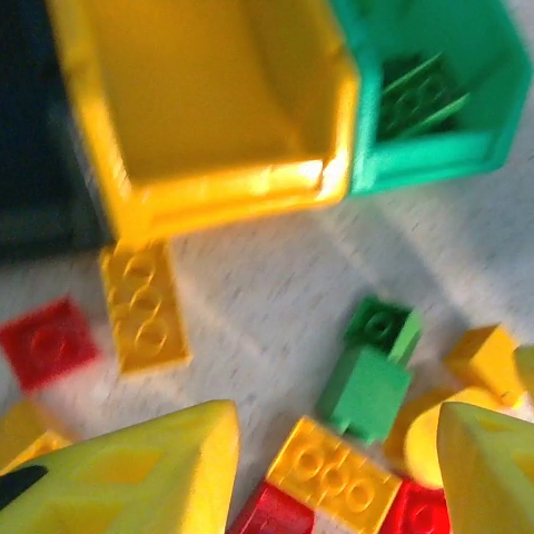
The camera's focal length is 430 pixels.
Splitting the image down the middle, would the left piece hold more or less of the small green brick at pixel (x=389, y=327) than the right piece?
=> less
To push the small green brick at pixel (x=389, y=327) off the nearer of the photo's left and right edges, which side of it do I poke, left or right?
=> left
